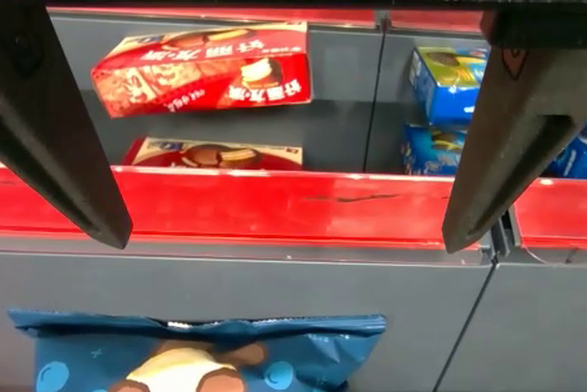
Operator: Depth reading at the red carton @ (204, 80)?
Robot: 46.3 cm
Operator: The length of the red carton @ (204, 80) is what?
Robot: 24.6 cm
